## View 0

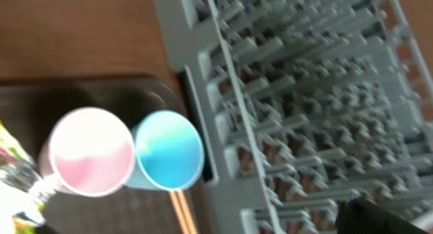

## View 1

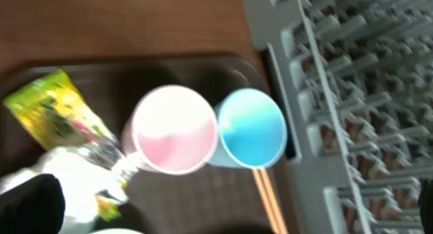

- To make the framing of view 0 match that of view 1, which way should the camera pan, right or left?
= left
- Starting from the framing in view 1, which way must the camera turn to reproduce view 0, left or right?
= right
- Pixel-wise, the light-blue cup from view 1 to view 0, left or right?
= left
